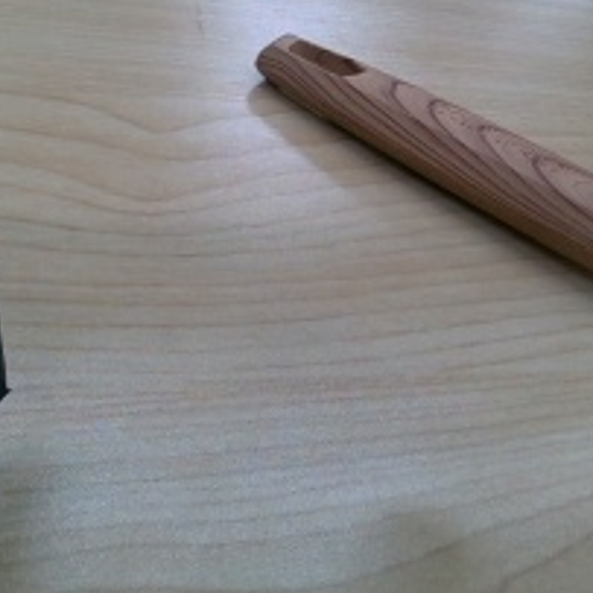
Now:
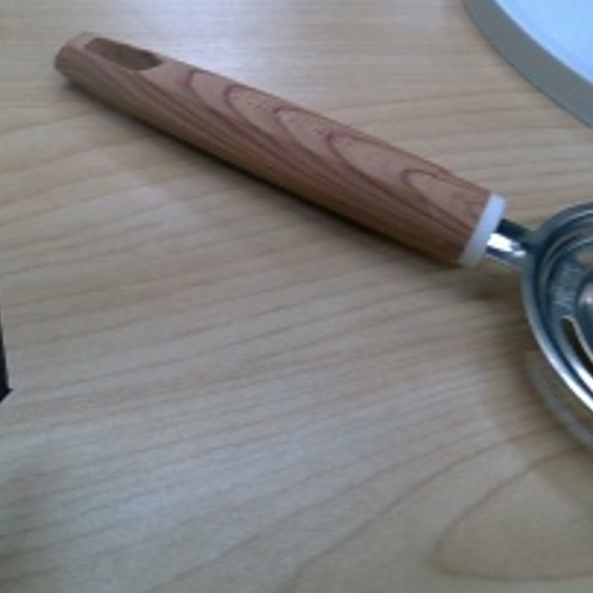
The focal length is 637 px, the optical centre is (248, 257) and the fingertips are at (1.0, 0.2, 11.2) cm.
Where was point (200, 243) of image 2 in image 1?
[392, 249]
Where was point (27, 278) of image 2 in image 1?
[233, 261]
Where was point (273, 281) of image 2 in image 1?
[465, 295]
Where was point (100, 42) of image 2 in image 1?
[302, 45]
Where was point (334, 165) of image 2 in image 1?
[540, 188]
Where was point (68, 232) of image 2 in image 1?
[268, 222]
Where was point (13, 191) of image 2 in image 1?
[217, 177]
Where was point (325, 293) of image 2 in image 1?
[516, 314]
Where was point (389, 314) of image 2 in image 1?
[582, 343]
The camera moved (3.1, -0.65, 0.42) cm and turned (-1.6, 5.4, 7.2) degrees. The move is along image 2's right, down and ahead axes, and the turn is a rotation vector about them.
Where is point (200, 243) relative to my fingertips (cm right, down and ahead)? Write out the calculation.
Match in image 1: (392, 249)
Lens distortion: small
Corrected for the turn = (392, 249) rotated by (1.6, -5.4, -7.2) degrees = (327, 218)
Parallax in x = 327 − 200 = 127 px
Pixels from centre = 327 − 248 = 79 px
Depth = (focal length × move right − pixels from centre × move ahead) ÷ parallax = (637 × 3.1 − 79 × 0.42) ÷ 127 = (1974.7 − 33.18) ÷ 127 = 1941.52 ÷ 127 = 15.3 cm
Right of the camera = (x − centre x) × depth ÷ focal length = (200 − 248) × 15.3 ÷ 637 = -1.2 cm
Down from the camera = (y − centre y) × depth ÷ focal length = (243 − 257) × 15.3 ÷ 637 = -0.3 cm
Offset = (right, down, depth) − fingertips = (-1.2, -0.3, 15.3) − (1.0, 0.2, 11.2) = (-2.2, -0.5, 4.1) cm
If I closed now, would that point be between the fingertips? no
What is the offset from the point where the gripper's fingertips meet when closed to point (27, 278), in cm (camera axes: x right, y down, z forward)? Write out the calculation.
Match in image 1: (233, 261)
Lens distortion: small
Corrected for the turn = (233, 261) rotated by (1.6, -5.4, -7.2) degrees = (172, 249)
Parallax in x = 172 − 27 = 145 px
Pixels from centre = 172 − 248 = -76 px
Depth = (focal length × move right − pixels from centre × move ahead) ÷ parallax = (637 × 3.1 − (-76) × 0.42) ÷ 145 = (1974.7 − (-31.92)) ÷ 145 = 2006.62 ÷ 145 = 13.8 cm
Right of the camera = (x − centre x) × depth ÷ focal length = (27 − 248) × 13.8 ÷ 637 = -4.8 cm
Down from the camera = (y − centre y) × depth ÷ focal length = (278 − 257) × 13.8 ÷ 637 = 0.5 cm
Offset = (right, down, depth) − fingertips = (-4.8, 0.5, 13.8) − (1.0, 0.2, 11.2) = (-5.8, 0.3, 2.6) cm
If I closed now, would that point be between the fingertips? no
